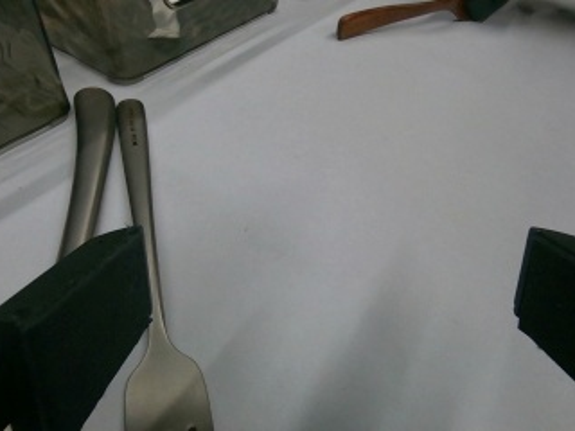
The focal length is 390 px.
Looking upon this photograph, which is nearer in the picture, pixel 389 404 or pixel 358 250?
pixel 389 404

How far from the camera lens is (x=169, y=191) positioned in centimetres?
17.1

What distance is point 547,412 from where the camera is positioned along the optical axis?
0.430 feet

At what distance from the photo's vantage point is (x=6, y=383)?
0.181 ft

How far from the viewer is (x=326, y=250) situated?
16.3 centimetres

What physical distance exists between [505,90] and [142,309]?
28.4cm

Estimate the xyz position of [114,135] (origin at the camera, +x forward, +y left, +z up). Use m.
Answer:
(0.184, 0.081, 0.037)

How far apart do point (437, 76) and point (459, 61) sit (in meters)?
0.03

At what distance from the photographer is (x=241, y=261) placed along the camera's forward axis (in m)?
0.15

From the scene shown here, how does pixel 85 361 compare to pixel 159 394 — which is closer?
pixel 85 361

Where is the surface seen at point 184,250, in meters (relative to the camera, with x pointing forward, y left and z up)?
(0.153, 0.040, -0.014)

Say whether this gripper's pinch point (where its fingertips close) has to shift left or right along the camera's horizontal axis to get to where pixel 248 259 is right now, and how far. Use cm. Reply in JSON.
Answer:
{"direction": "left", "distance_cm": 2.8}

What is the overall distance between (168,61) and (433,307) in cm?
19.3

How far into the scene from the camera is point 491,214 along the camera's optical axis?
18.9 cm

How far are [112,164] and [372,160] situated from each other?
0.12 meters

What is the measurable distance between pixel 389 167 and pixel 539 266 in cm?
12.6

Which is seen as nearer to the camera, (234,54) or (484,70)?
(234,54)

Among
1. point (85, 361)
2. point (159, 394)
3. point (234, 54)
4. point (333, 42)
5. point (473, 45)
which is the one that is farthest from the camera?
point (473, 45)

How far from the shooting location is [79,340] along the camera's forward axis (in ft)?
0.21

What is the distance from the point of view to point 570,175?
0.717ft

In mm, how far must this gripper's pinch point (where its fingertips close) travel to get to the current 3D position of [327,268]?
46

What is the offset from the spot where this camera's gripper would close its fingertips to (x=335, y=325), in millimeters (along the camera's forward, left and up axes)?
(28, -5, -33)

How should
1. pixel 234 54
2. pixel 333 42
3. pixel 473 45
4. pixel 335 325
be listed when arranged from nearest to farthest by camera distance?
pixel 335 325 → pixel 234 54 → pixel 333 42 → pixel 473 45

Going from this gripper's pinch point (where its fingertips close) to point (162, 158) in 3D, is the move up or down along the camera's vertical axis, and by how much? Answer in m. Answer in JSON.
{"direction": "up", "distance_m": 0.034}

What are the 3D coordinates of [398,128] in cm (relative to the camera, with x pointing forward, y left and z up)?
(22.3, -6.4, 5.0)

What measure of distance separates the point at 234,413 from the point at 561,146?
0.24 meters

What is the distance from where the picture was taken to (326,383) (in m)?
0.13
